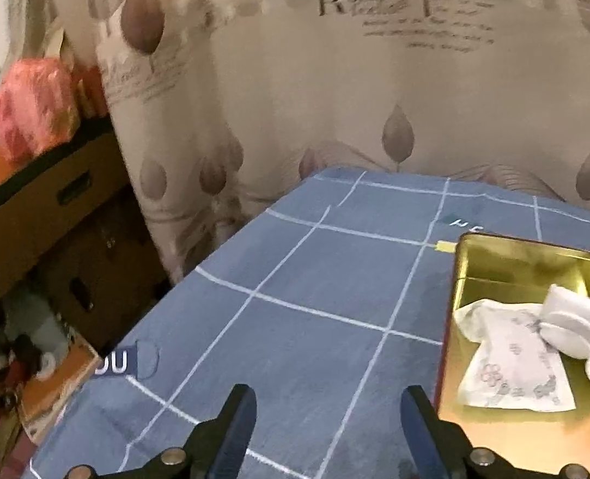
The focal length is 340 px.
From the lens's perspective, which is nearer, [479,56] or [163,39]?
[479,56]

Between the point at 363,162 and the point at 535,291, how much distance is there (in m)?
0.336

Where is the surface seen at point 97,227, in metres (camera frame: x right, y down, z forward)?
(-0.446, -0.045, 0.663)

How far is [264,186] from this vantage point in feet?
1.888

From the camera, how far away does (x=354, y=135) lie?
489 millimetres

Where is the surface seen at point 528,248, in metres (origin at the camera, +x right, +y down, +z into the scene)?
(0.187, -0.001, 0.223)

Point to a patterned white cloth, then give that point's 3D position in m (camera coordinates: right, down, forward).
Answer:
[513, 367], at (0.131, 0.072, 0.158)

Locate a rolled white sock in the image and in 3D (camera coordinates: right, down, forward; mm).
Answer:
(589, 334), at (186, 50, 144)

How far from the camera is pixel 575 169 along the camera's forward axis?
1.072 feet

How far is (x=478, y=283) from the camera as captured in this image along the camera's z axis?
253mm

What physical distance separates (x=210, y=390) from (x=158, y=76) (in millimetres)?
505

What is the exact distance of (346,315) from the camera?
25.7 centimetres

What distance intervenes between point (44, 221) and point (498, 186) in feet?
2.607

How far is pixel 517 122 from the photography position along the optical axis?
0.347 meters

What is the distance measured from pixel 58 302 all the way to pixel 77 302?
1.98 inches

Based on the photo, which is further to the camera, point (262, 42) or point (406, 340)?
point (262, 42)

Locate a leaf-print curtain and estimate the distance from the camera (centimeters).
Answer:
(388,62), 39.4 centimeters

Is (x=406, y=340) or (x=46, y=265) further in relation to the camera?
(x=46, y=265)

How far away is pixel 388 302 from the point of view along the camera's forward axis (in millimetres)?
262

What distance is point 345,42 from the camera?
0.405m
